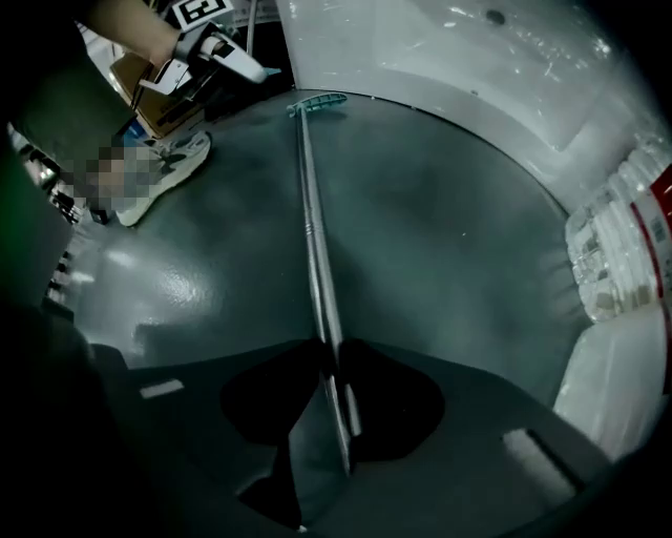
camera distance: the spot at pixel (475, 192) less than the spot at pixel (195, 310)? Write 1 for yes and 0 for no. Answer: 0
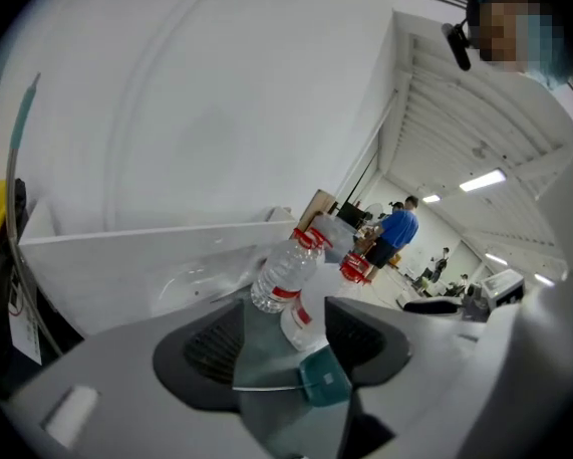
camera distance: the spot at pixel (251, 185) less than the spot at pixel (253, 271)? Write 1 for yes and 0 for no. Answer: 1
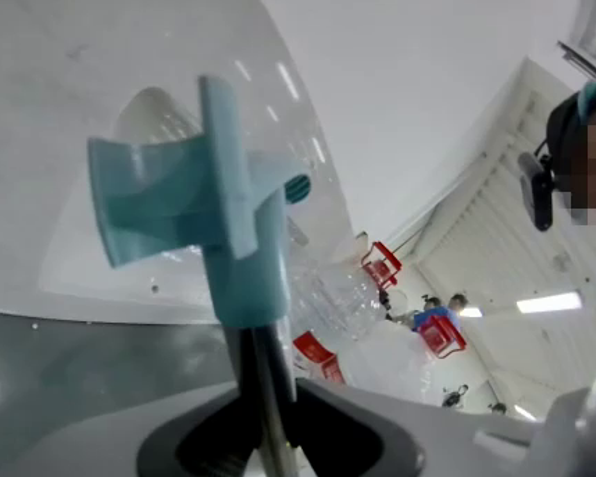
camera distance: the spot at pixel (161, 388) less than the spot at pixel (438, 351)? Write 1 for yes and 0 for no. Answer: 1
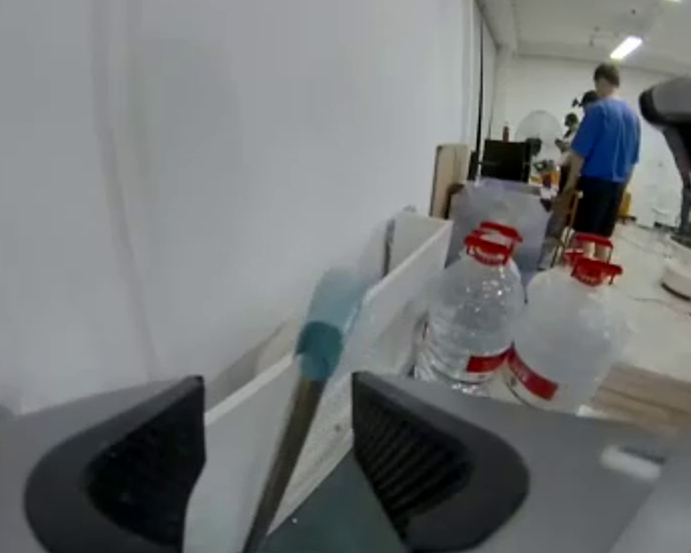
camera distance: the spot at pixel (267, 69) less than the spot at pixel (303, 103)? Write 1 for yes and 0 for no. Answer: 1
